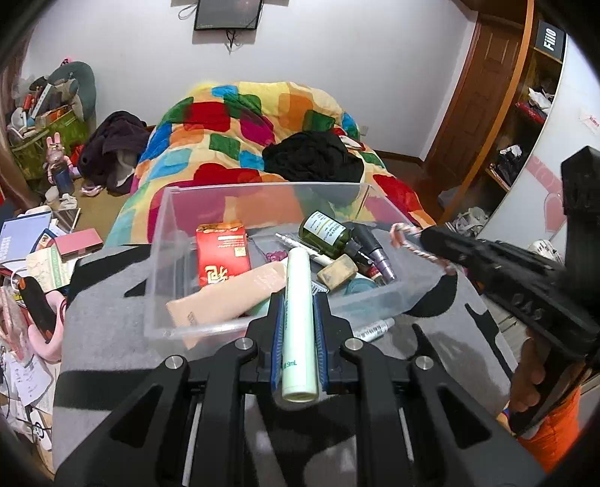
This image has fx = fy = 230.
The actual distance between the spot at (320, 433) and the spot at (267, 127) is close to 83 centimeters.
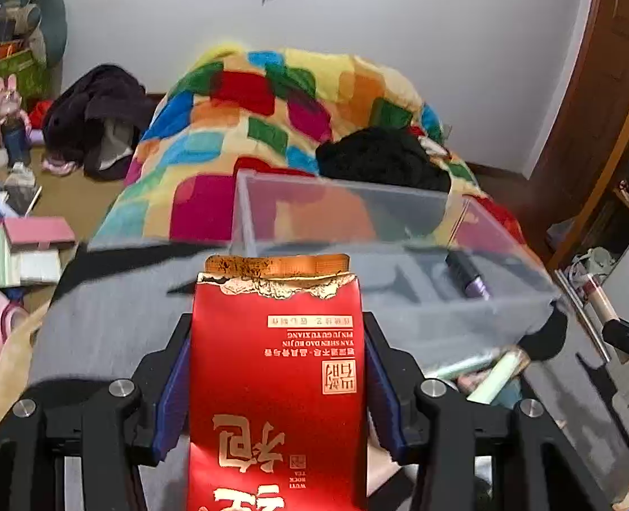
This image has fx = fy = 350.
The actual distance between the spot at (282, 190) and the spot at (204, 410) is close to 23 centimeters.
